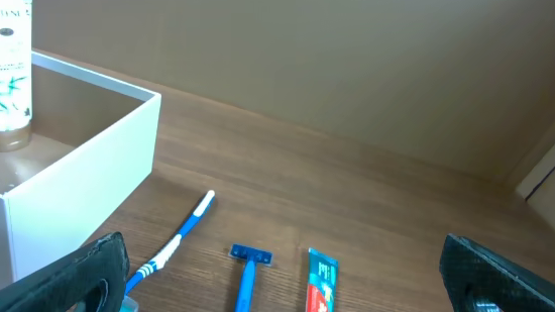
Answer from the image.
> Which way should I jog the tool to line it up with the toothbrush at x=157, y=262, left or right? Reply in plain English.
Looks like left.
> Is the fingertip distance to the toothpaste at x=323, y=266 shorter than 10 cm? True or false?
false
> In the picture from the camera on the wrist, what's the up/down difference between the toothbrush at x=157, y=262 and the gripper's direction line? Reply in plain English.
Estimate: 14.5 cm down.
